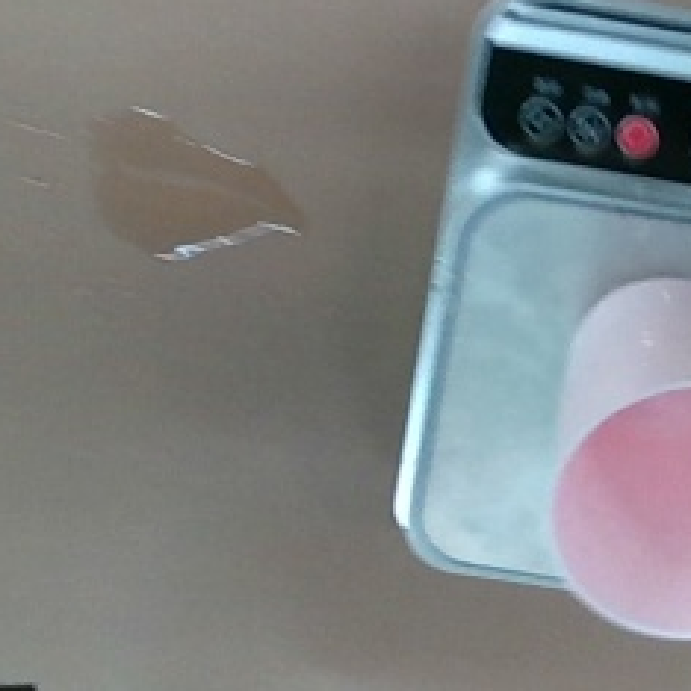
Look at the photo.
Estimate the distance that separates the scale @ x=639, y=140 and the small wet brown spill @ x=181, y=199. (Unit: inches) About 6.0 inches, straight-line.
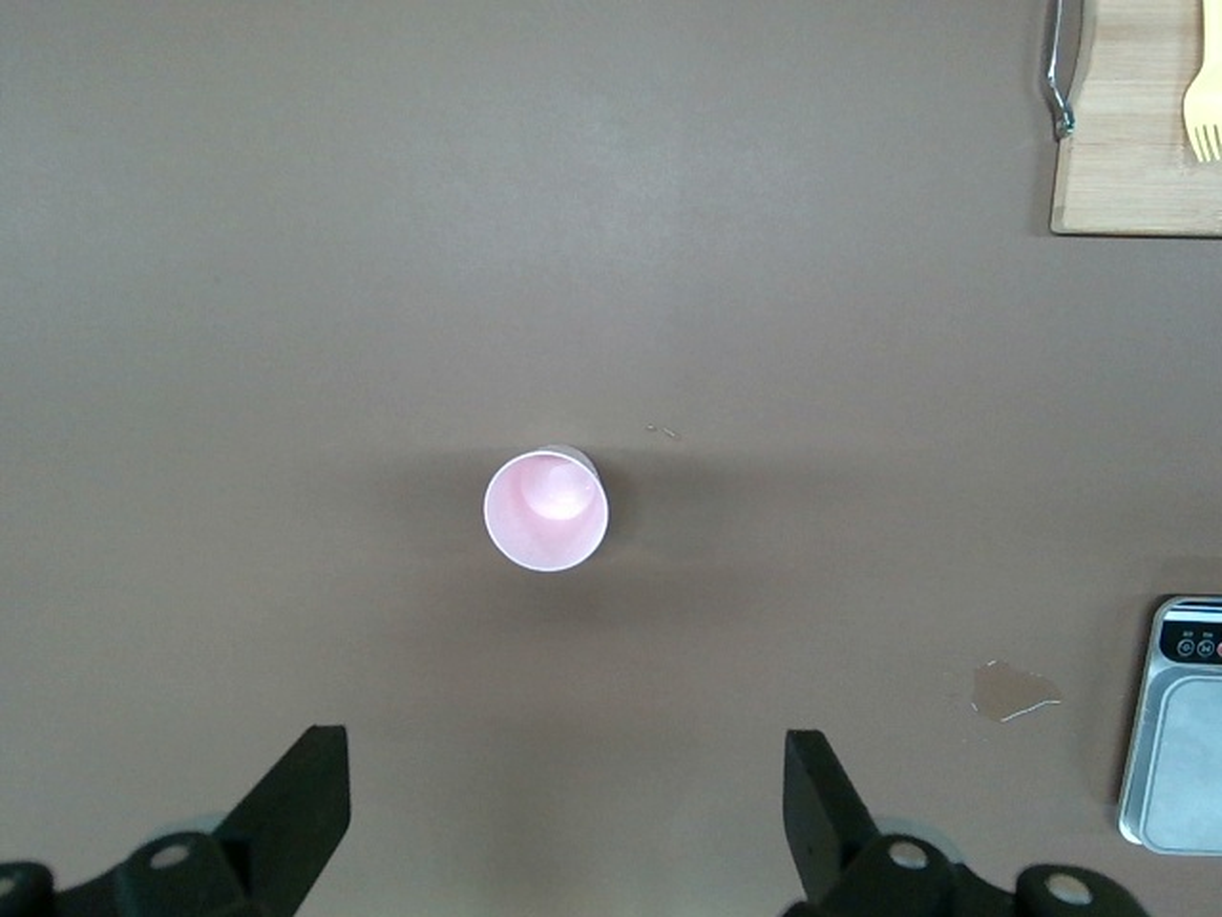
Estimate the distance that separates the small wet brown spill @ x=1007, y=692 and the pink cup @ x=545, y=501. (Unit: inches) About 15.2 inches, straight-line.
